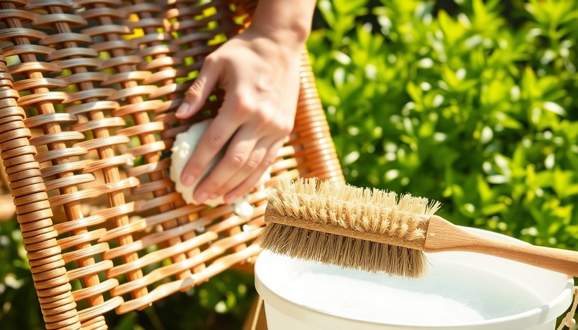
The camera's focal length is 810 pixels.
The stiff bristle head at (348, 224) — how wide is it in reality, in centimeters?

about 6.7 centimetres

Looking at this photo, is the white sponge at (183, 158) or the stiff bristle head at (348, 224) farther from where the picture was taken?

the white sponge

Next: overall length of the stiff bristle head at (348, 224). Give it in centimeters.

about 13.3 centimetres

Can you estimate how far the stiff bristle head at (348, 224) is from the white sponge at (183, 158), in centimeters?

about 21.8 centimetres

